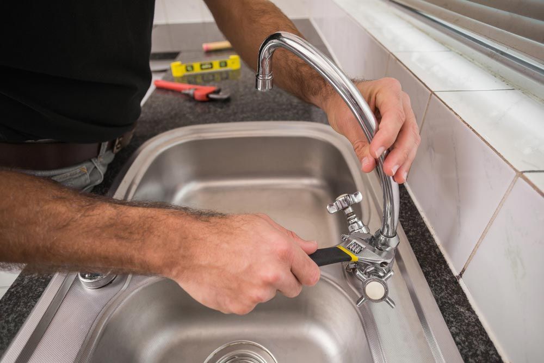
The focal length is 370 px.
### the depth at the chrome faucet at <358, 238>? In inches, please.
17.5 in, roughly.

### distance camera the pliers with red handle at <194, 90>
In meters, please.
0.858 m or so.

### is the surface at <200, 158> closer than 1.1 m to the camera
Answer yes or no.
Yes

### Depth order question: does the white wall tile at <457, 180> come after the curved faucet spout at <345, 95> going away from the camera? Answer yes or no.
Yes

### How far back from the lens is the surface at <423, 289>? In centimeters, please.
Roughly 43.8 cm from the viewpoint.

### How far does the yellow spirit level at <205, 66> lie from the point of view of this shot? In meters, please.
Maybe 0.979 m.

